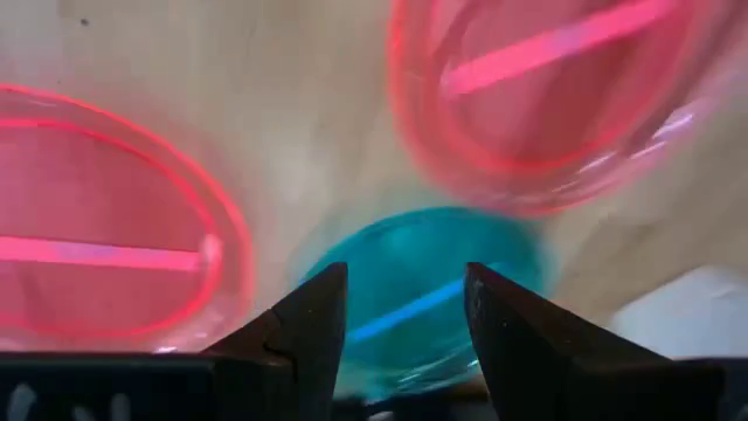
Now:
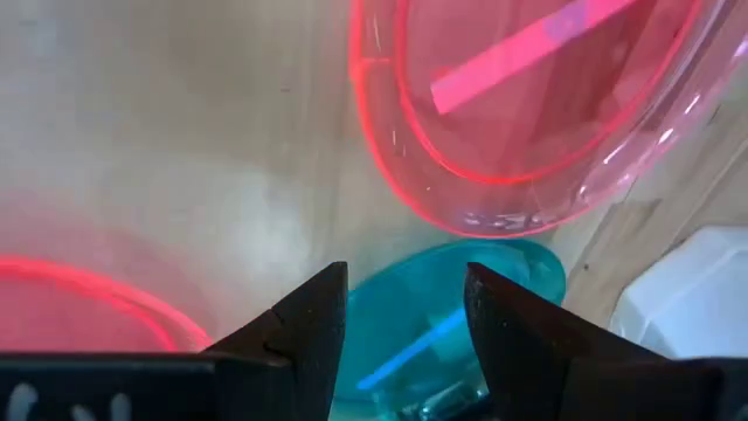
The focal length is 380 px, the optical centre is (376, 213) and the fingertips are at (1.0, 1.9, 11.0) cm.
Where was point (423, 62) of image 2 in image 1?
[445, 53]
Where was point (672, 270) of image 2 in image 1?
[667, 299]
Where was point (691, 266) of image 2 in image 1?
[686, 297]
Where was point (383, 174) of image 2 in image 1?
[404, 141]
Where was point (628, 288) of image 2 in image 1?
[624, 308]
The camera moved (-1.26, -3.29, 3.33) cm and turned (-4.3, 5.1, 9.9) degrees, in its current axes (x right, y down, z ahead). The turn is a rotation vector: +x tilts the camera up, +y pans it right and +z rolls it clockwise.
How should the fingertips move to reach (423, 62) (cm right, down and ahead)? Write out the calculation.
Match in image 1: (445, 53)
Lens distortion: small
Without the rotation = (445, 53) rotated by (4.3, -5.1, -9.9) degrees = (381, 13)
Parallax in y = 13 - 62 = -49 px
Pixels from centre = 13 - 213 = -200 px
Depth = (focal length · move down - pixels from centre · move ahead) / parallax = (380 · (-3.29) - (-200) · 3.33) / (-49) = (-1250.2 - (-666)) / (-49) = -584.2 / (-49) = 11.9 cm
Right of the camera = (x - centre x) · depth / focal length = (423 - 376) · 11.9 / 380 = 1.5 cm
Down from the camera = (y - centre y) · depth / focal length = (62 - 213) · 11.9 / 380 = -4.7 cm
Offset = (right, down, depth) - fingertips = (1.5, -4.7, 11.9) - (1.0, 1.9, 11.0) = (0.5, -6.6, 0.9) cm
Would the fingertips close on that exact spot? no
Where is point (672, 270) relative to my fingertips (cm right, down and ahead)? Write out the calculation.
Match in image 1: (667, 299)
Lens distortion: small
Without the rotation = (667, 299) rotated by (4.3, -5.1, -9.9) degrees = (622, 221)
Parallax in x = 622 - 672 = -50 px
Pixels from centre = 622 - 376 = 246 px
Depth = (focal length · move right - pixels from centre · move ahead) / parallax = (380 · (-1.26) - 246 · 3.33) / (-50) = (-478.8 - 819.18) / (-50) = -1297.98 / (-50) = 26.0 cm
Right of the camera ≈ 20.6 cm
Down from the camera ≈ 4.0 cm
Offset = (right, down, depth) - fingertips = (20.6, 4.0, 26.0) - (1.0, 1.9, 11.0) = (19.6, 2.1, 15.0) cm
Would the fingertips close on that exact spot? no
